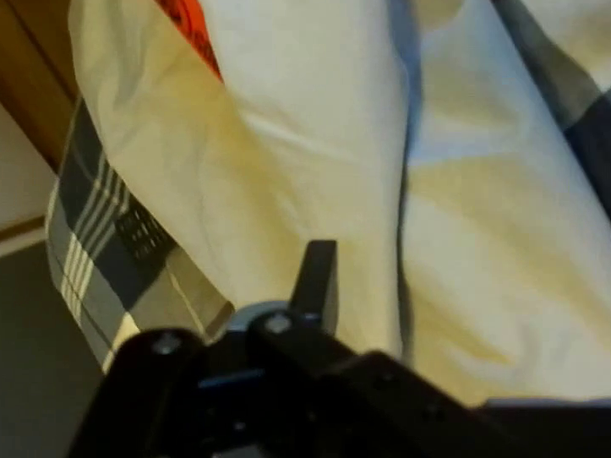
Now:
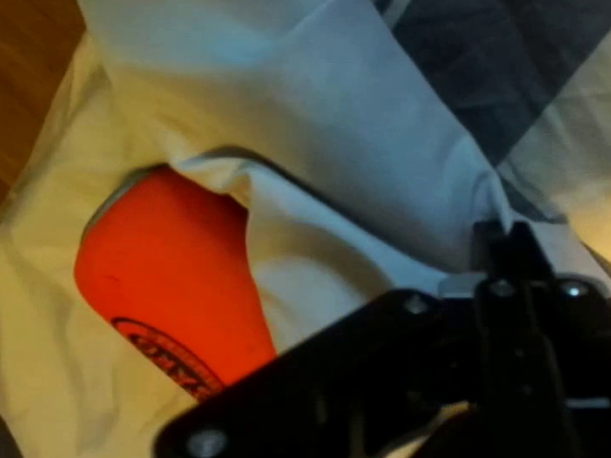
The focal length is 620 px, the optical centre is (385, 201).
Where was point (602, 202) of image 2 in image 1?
out of view
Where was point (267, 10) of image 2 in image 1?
out of view
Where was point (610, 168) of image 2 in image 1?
out of view
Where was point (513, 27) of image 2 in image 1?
out of view
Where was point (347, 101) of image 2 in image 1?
out of view
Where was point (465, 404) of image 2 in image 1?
on the gripper
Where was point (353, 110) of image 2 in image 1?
out of view
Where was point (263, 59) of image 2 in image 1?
out of view
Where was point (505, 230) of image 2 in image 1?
on the gripper
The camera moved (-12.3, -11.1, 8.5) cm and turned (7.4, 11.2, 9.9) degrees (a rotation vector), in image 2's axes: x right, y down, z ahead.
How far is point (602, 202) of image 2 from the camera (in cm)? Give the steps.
Same point in image 1: out of view, so can't triangulate
Depth by eye ≈ 21.1 cm
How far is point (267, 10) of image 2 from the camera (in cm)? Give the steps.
Same point in image 1: out of view, so can't triangulate
Depth by eye ≈ 19.1 cm
